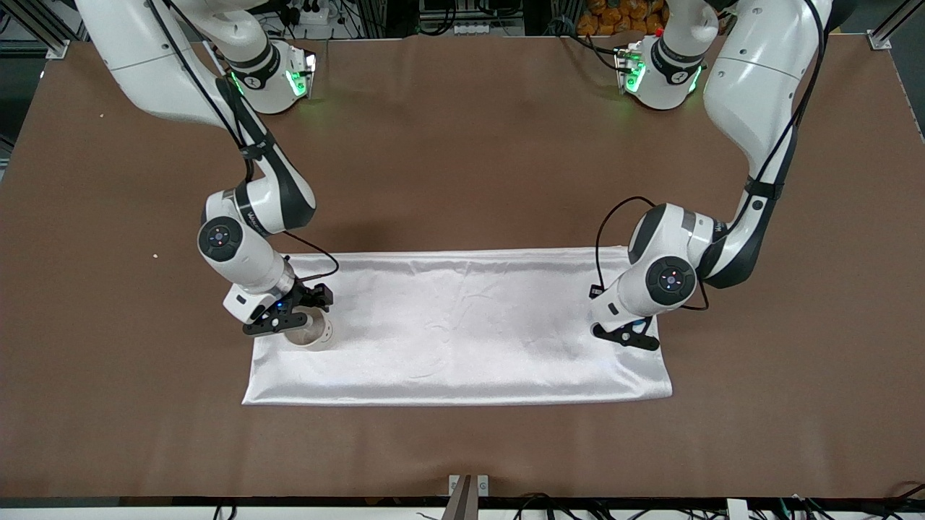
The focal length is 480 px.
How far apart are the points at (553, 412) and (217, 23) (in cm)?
109.3
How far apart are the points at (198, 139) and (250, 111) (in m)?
0.655
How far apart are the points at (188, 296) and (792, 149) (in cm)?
120.1
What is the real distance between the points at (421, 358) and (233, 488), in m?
0.453
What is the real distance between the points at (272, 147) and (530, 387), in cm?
67.9
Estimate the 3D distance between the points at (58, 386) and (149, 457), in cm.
27.7
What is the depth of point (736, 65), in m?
0.621
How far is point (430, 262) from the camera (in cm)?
110.3
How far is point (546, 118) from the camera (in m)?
1.251
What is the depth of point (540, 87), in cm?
127.7
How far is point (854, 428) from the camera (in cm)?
97.8
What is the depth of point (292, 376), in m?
1.033
